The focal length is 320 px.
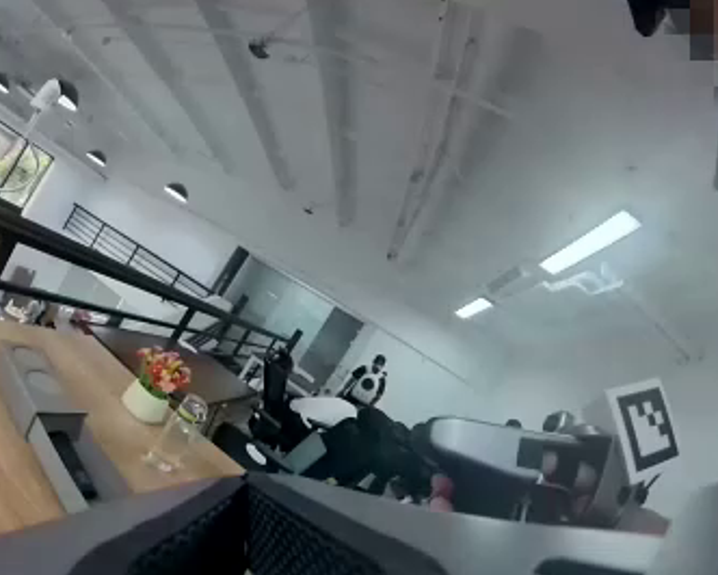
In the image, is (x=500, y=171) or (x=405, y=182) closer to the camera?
(x=500, y=171)

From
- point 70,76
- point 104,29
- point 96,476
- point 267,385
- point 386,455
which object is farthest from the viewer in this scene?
point 70,76

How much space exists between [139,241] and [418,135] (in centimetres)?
526.1

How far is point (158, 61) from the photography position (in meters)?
3.283

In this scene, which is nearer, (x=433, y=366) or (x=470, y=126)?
(x=470, y=126)

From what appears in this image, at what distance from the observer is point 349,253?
609.9 cm

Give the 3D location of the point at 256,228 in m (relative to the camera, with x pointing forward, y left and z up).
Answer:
(5.837, 1.840, 1.134)

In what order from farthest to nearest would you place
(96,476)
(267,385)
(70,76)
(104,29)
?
(70,76)
(104,29)
(267,385)
(96,476)

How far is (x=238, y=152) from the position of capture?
5.048 meters

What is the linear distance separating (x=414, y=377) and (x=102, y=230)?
6.653 metres

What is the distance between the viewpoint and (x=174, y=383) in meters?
0.686

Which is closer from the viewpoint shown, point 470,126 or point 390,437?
point 390,437

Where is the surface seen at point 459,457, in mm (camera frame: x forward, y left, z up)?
(199, -68, -103)

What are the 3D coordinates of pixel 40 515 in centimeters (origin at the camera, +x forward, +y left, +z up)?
(23.7, 40.2, -32.0)

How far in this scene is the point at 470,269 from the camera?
5255mm

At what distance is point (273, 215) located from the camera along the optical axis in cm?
592.7

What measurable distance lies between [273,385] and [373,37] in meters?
2.934

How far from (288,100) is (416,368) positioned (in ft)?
15.194

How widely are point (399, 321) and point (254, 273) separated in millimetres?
2810

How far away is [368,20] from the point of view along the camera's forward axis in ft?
7.678

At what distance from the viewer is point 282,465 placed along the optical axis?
145.9 cm

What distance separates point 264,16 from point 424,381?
5.636m

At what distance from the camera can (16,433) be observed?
312mm
